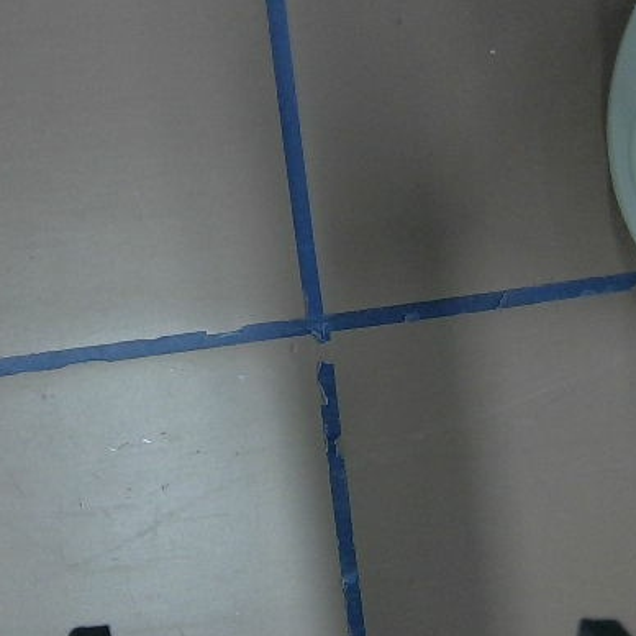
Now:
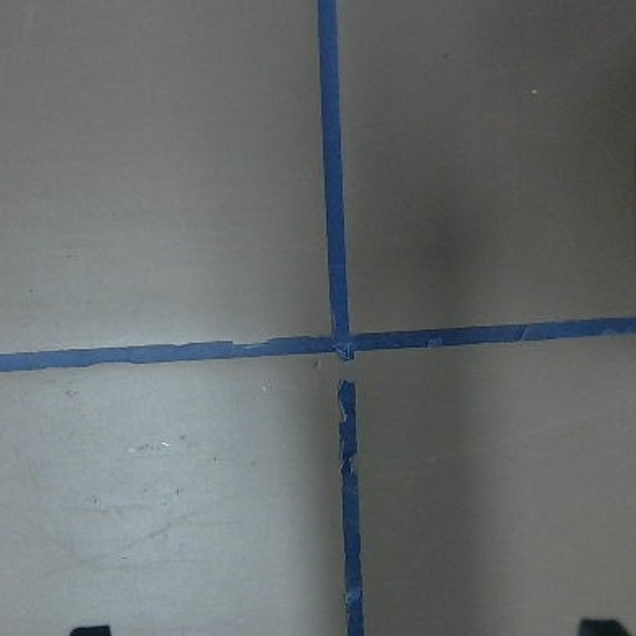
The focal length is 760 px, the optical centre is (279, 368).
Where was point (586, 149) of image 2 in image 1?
[550, 107]
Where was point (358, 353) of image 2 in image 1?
[334, 333]
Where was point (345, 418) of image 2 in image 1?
[326, 401]
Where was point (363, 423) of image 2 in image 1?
[345, 405]
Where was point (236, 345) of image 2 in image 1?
[210, 334]
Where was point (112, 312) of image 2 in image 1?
[80, 311]
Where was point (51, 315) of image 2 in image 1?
[19, 319]
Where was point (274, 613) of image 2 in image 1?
[271, 604]
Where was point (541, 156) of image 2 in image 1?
[505, 118]
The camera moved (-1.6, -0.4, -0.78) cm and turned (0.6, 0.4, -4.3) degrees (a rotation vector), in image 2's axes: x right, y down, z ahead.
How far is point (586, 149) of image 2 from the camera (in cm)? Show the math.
Same point in image 1: (550, 107)
Lens distortion: small
Corrected for the turn = (550, 107) rotated by (-0.6, -0.4, 4.3) degrees = (562, 137)
Shift in x = 562 - 586 = -24 px
Pixels from centre = 562 - 279 = 283 px
Depth = (focal length · move right - pixels from centre · move ahead) / shift = (760 · (-1.6) - 283 · (-0.78)) / (-24) = (-1216 - (-220.74)) / (-24) = -995.26 / (-24) = 41.5 cm
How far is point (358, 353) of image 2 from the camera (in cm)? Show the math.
Same point in image 1: (334, 333)
Lens distortion: small
Corrected for the turn = (334, 333) rotated by (-0.6, -0.4, 4.3) degrees = (331, 345)
Shift in x = 331 - 358 = -27 px
Pixels from centre = 331 - 279 = 52 px
Depth = (focal length · move right - pixels from centre · move ahead) / shift = (760 · (-1.6) - 52 · (-0.78)) / (-27) = (-1216 - (-40.56)) / (-27) = -1175.44 / (-27) = 43.5 cm
